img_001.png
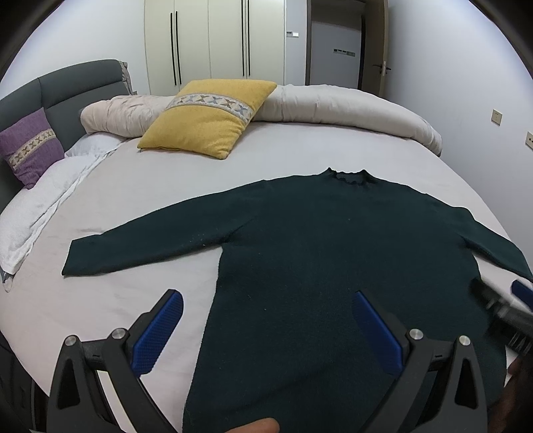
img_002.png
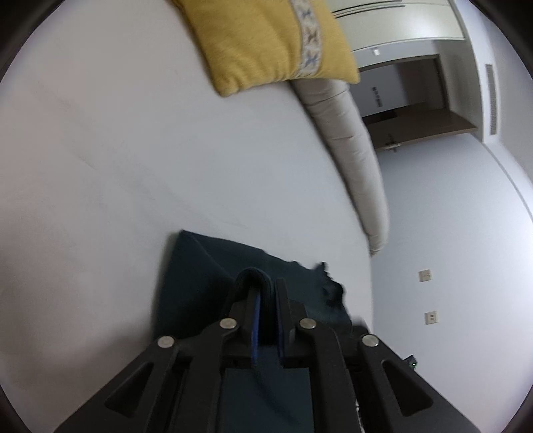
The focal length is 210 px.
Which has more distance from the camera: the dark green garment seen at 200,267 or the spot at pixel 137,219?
dark green garment seen at 200,267

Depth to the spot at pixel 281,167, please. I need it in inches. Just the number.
11.0

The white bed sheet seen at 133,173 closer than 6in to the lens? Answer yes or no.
yes

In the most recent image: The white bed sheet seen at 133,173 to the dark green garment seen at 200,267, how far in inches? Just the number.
2.9

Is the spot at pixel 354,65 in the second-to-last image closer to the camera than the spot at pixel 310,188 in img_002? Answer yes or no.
no

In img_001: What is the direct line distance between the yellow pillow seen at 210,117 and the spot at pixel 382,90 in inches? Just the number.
76.1

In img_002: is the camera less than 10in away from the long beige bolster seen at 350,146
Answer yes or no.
no

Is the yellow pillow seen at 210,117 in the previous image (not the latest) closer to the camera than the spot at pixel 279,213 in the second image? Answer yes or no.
no

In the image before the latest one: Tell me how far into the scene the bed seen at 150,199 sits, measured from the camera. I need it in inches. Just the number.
15.2

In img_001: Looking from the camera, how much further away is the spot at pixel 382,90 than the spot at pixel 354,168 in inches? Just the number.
38.4

